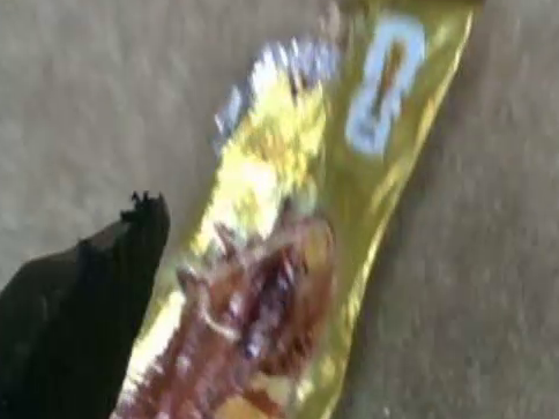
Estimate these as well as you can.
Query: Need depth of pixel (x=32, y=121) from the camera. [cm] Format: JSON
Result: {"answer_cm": 21.5}
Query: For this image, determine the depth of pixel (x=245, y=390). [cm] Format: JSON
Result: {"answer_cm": 17.9}
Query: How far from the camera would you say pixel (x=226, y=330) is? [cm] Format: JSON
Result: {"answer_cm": 18.3}
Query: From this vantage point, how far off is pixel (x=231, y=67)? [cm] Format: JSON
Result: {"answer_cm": 19.9}
